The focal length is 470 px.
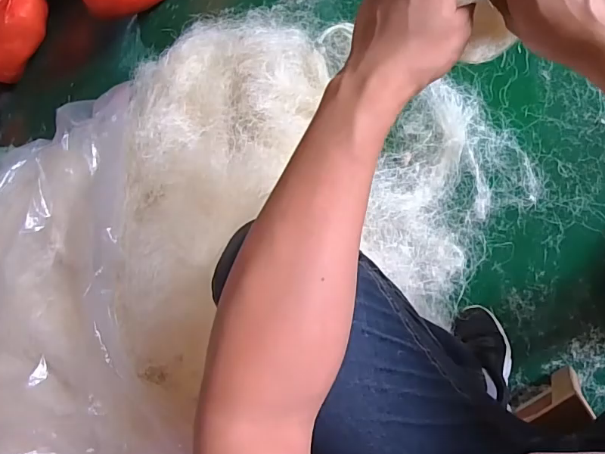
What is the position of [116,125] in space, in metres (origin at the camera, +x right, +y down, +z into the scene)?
(-0.359, -0.181, 0.806)

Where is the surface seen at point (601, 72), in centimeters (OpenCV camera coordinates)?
(18.4, -10.5, 24.1)

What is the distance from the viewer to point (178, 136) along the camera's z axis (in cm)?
74.4

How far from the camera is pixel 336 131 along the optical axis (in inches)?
11.47

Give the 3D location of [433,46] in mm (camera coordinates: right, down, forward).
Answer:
(81, -123, 290)

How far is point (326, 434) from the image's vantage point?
347 millimetres

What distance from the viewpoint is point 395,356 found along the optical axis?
357mm

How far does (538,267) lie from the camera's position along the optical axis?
2.359ft

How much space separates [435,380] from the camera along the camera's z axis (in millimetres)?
364

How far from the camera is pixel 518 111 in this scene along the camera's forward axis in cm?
73.3

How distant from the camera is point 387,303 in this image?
37.4cm

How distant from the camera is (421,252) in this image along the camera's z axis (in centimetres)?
71.4
